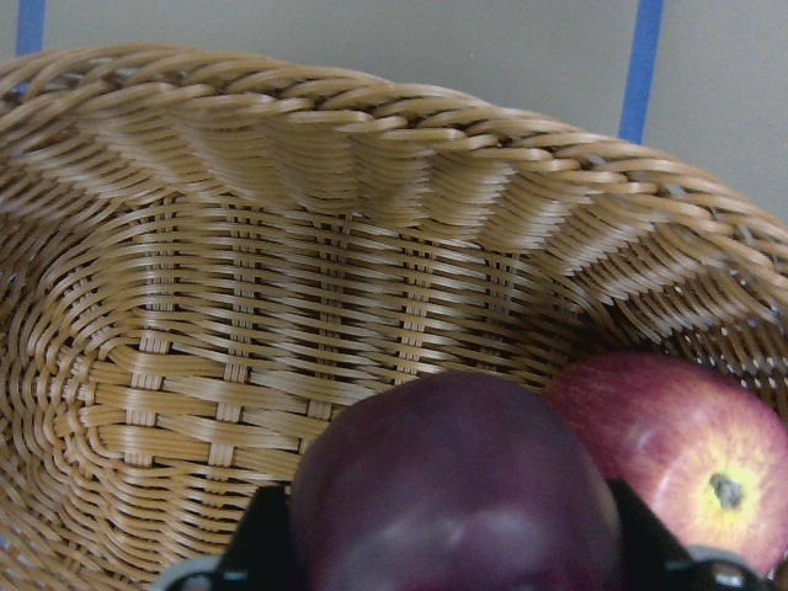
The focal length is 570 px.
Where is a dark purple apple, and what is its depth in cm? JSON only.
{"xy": [454, 486], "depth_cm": 11.3}
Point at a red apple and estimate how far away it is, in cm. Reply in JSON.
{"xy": [690, 443], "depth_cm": 15.6}
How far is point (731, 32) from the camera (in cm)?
22.6
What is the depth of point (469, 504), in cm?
11.1
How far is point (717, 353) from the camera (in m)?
0.20
